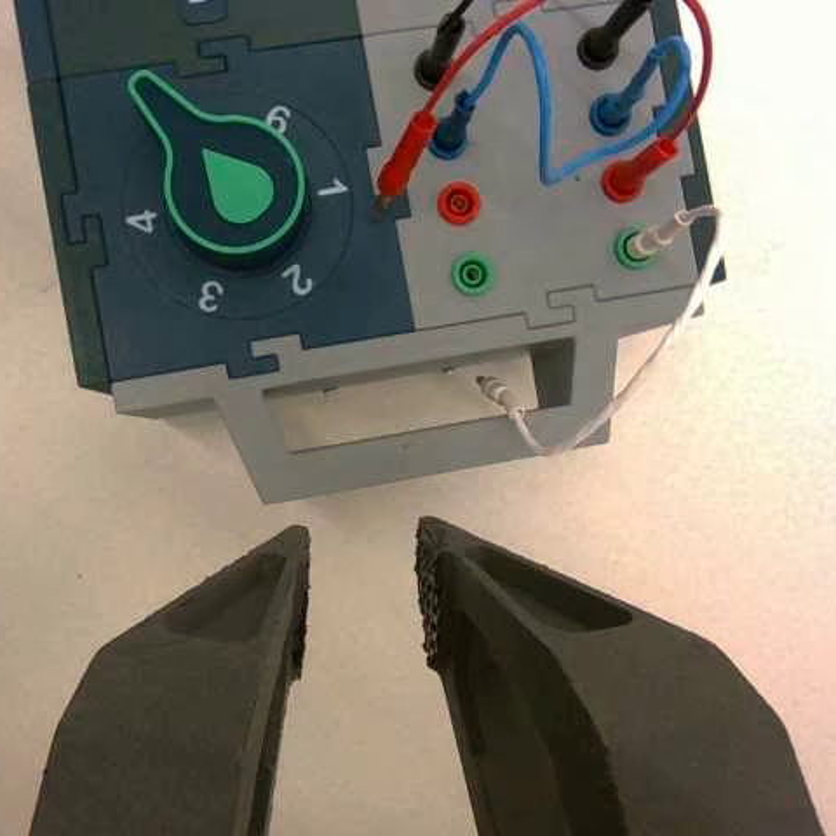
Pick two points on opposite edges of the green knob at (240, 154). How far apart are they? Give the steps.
Actual size: about 3.9 cm
Edges: (162, 179), (288, 139)
Apparent size = sqrt((288 - 162)^2 + (179 - 139)^2) = 132 px
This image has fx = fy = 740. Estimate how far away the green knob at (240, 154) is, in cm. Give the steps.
Depth = focal length * actual size / apparent size = 740 * 3.9 / 132 = 21.9 cm
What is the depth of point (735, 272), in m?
0.335
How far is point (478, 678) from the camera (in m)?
0.111
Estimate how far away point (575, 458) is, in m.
0.329
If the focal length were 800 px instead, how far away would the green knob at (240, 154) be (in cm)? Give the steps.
Depth = focal length * actual size / apparent size = 800 * 3.9 / 132 = 23.6 cm
